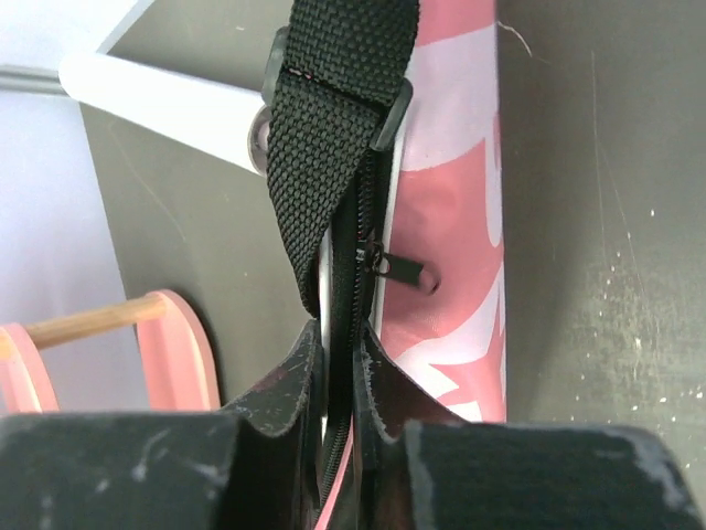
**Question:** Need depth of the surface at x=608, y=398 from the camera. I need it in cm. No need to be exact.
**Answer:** It's roughly 26 cm from the lens.

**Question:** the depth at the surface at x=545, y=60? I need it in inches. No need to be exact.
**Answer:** The camera is 10 in from the surface at x=545, y=60.

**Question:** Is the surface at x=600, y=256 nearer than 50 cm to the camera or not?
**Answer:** yes

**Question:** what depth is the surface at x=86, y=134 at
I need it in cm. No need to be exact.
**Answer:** The camera is 68 cm from the surface at x=86, y=134.

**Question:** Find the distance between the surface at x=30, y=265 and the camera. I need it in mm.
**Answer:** Roughly 663 mm.

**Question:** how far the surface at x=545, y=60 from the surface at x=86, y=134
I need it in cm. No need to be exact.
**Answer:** Looks like 70 cm.

